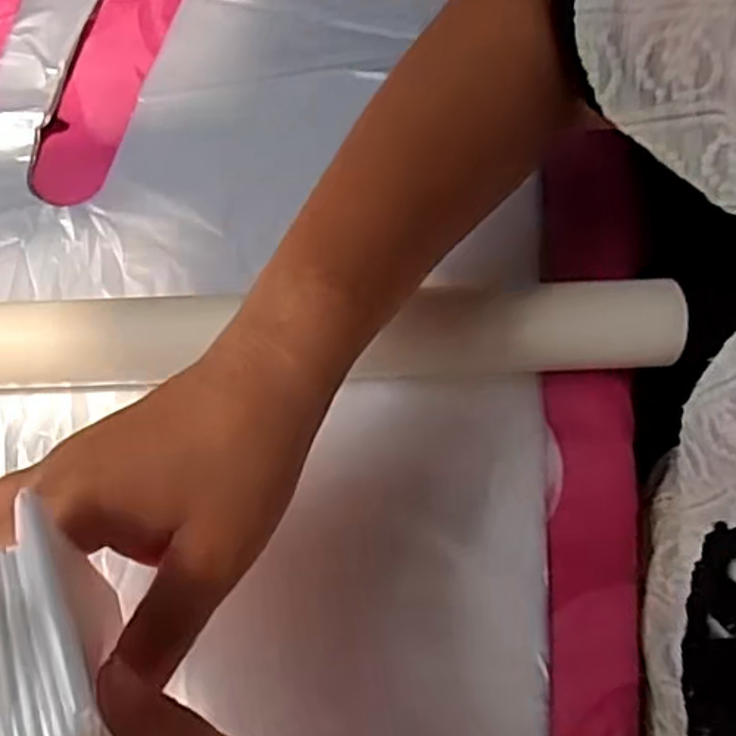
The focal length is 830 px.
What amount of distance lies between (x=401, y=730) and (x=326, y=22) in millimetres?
377

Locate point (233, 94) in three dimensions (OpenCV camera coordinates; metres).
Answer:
(-0.077, -0.151, 0.459)

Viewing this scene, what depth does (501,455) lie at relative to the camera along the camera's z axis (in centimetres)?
38.5

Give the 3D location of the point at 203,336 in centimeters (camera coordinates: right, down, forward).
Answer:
(-7.4, -1.4, 36.0)

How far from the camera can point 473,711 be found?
1.101 ft

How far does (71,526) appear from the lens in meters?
0.226

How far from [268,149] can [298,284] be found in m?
0.205

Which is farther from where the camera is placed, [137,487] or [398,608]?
[398,608]

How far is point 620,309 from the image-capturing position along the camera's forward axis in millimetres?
384

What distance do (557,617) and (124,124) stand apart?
329 millimetres

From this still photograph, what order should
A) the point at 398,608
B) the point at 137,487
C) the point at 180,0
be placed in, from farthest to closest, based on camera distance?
the point at 180,0
the point at 398,608
the point at 137,487

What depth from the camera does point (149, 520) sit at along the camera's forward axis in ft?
0.767

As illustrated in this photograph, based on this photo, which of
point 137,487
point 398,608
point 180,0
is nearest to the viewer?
point 137,487

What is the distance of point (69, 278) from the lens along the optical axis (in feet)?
1.325

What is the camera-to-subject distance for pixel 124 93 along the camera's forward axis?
0.456 metres

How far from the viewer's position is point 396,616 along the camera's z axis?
347mm

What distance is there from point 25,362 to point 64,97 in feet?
0.586

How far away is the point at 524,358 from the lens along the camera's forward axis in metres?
0.384

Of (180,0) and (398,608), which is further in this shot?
(180,0)

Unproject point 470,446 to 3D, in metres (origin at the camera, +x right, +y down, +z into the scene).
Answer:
(0.042, 0.036, 0.385)

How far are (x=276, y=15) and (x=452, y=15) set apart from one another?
189 mm

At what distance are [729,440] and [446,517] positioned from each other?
112 millimetres
